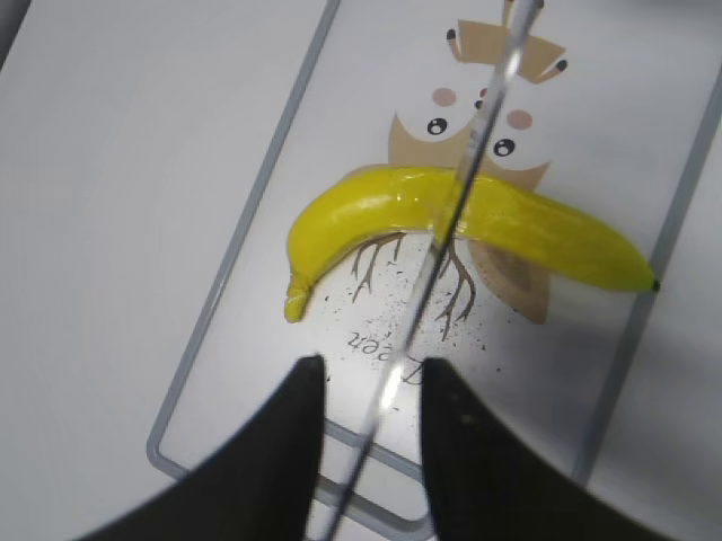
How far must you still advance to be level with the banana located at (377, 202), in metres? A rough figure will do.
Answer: roughly 0.17 m
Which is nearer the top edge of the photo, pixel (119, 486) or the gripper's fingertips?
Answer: the gripper's fingertips
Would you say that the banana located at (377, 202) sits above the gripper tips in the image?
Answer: yes
